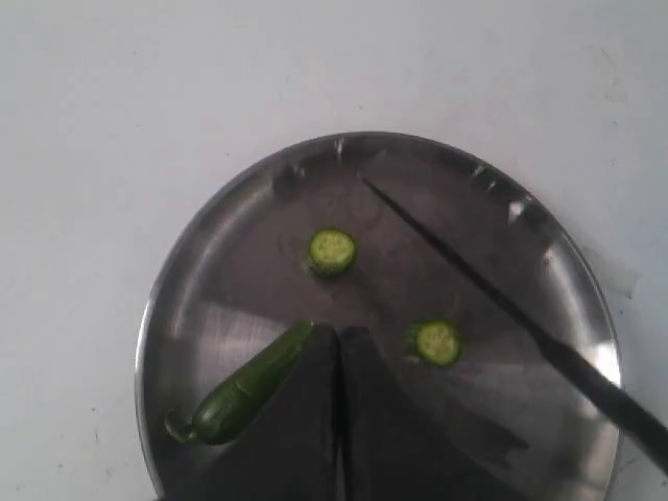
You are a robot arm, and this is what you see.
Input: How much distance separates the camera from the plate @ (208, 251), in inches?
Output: The depth is 11.2in.
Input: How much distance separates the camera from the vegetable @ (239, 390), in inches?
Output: The depth is 9.7in.
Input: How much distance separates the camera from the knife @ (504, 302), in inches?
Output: The depth is 12.3in.
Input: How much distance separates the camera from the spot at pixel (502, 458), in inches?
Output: The depth is 11.1in.
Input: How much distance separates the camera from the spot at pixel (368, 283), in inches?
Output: The depth is 11.8in.
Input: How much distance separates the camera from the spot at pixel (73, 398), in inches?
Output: The depth is 9.7in.
